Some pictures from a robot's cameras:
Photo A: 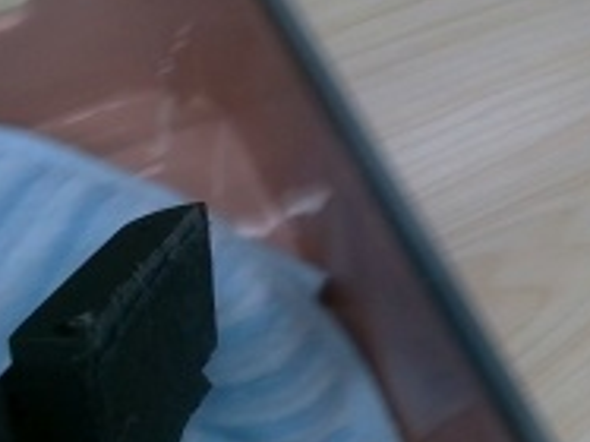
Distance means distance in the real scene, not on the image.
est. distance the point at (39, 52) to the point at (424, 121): 14.0 centimeters
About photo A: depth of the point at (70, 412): 6.9 centimeters
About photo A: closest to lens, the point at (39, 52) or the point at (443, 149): the point at (39, 52)
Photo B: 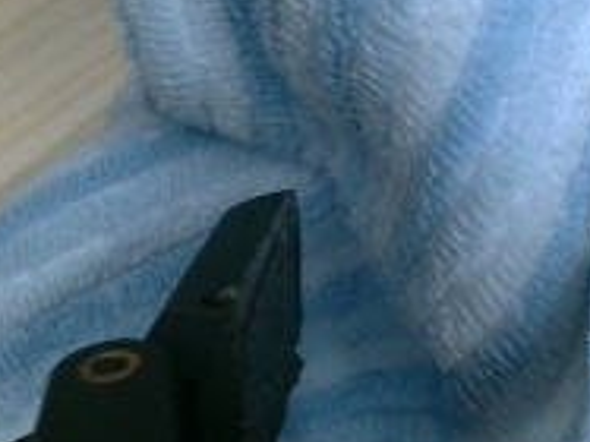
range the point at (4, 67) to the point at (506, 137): 12.1 centimeters
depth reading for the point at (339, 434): 9.9 centimeters
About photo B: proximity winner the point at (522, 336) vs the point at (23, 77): the point at (522, 336)
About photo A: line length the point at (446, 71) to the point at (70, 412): 24.3 centimeters
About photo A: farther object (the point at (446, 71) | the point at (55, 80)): the point at (446, 71)
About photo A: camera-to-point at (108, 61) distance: 24.3 centimeters
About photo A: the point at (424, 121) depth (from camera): 27.2 centimeters
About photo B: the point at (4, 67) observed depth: 15.9 centimeters
